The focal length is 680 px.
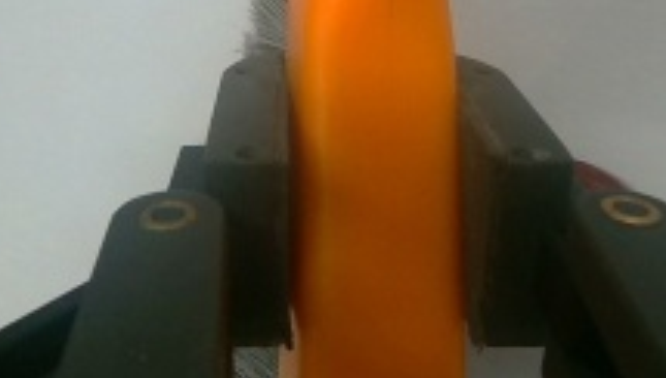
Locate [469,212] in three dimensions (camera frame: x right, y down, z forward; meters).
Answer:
(0.017, 0.003, 0.084)

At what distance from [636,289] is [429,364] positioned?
0.100 feet

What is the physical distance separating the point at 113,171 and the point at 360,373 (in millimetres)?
109

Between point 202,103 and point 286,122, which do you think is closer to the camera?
point 286,122

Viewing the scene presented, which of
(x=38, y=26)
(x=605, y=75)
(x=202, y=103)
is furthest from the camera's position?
(x=38, y=26)

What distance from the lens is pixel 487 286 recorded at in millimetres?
82

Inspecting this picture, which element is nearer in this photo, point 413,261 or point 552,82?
point 413,261

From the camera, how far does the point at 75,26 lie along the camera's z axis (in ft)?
0.599

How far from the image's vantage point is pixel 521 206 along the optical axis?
0.077 m

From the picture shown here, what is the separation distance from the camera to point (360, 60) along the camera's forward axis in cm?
7.5

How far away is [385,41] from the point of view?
0.245 feet

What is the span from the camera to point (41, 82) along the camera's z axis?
18.6cm

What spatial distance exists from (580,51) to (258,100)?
0.071 meters

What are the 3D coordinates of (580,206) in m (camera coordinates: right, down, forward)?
(0.027, 0.002, 0.075)

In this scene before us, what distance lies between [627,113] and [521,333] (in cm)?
5.9

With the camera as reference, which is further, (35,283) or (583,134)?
(35,283)

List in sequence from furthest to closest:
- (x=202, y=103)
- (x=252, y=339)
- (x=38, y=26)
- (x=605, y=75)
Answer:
(x=38, y=26), (x=202, y=103), (x=605, y=75), (x=252, y=339)

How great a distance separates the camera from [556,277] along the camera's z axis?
7.8 centimetres

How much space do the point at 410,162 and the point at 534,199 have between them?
1.5cm

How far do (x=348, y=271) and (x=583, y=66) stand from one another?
0.235ft

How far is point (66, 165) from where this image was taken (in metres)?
0.179

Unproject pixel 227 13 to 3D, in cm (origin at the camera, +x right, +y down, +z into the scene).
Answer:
(-2.6, -4.3, 16.2)

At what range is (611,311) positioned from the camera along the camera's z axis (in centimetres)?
6.4
